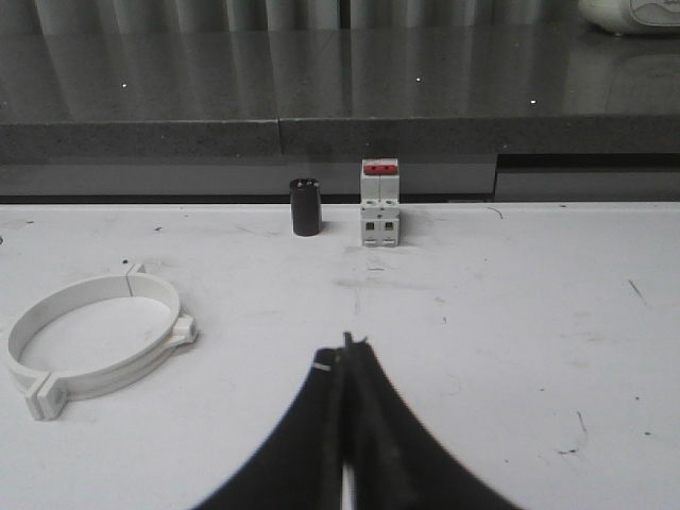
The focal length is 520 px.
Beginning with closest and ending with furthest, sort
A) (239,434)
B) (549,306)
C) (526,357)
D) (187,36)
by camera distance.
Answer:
(239,434) → (526,357) → (549,306) → (187,36)

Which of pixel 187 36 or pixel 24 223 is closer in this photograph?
pixel 24 223

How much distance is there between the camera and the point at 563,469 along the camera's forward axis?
0.936 feet

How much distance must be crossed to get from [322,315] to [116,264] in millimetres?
212

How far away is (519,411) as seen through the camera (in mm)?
320

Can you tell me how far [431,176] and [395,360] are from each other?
264mm

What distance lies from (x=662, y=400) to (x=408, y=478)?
32.7cm

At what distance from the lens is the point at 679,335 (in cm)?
37.5

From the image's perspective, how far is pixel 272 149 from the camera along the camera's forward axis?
1.808 feet

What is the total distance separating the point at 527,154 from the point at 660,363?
25.9 cm

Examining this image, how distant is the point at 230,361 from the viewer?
0.369 meters

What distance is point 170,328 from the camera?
376 millimetres

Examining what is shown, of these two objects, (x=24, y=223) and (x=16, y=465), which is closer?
(x=16, y=465)

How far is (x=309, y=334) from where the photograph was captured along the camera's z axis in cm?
39.1

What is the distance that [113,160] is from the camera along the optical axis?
0.580 meters

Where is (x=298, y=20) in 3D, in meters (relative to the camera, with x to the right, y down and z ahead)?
(-0.081, -0.465, 1.102)

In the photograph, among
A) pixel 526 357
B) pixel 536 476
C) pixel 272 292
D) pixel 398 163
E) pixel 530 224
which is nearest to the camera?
pixel 536 476

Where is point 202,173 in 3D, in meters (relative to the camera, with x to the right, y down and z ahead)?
(-0.150, -0.077, 0.583)

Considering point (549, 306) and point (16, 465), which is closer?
point (16, 465)

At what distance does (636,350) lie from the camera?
363 mm

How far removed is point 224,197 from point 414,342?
313 mm

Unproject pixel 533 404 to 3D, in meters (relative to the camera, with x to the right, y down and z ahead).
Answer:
(0.121, 0.099, 0.324)

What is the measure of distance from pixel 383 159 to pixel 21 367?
0.339 m
